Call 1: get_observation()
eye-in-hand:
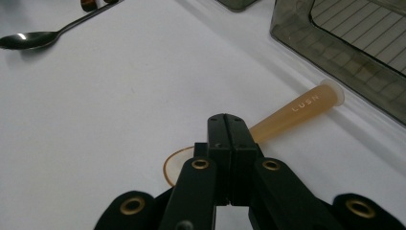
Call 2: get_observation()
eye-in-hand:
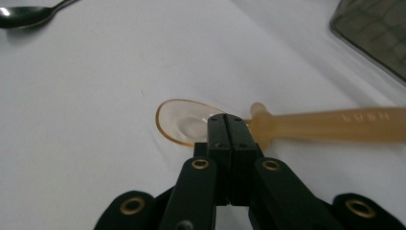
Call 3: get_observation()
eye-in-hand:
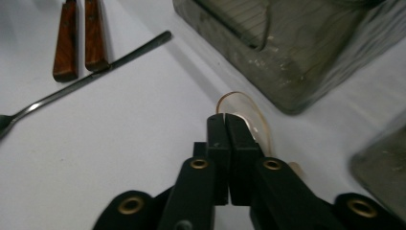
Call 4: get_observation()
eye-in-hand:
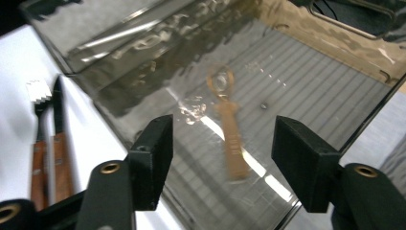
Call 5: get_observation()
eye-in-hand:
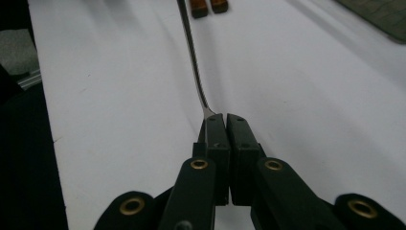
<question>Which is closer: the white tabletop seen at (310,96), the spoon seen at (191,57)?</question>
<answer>The white tabletop, it seems.</answer>
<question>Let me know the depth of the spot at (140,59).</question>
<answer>18.4 cm from the camera.</answer>
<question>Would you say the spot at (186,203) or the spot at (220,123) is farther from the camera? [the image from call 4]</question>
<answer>Farther: the spot at (220,123)</answer>
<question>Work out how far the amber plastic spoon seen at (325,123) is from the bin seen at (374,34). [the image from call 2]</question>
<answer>Close to 6.1 cm.</answer>
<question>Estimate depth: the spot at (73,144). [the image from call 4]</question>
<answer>Somewhere near 23.0 cm.</answer>
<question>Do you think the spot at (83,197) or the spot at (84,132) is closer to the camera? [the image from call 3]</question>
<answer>Looks like the spot at (83,197).</answer>
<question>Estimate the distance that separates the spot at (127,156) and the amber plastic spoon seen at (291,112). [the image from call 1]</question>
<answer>Just about 11.9 cm.</answer>
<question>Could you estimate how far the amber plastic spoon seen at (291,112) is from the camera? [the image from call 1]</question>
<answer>Depth: 14.0 cm.</answer>
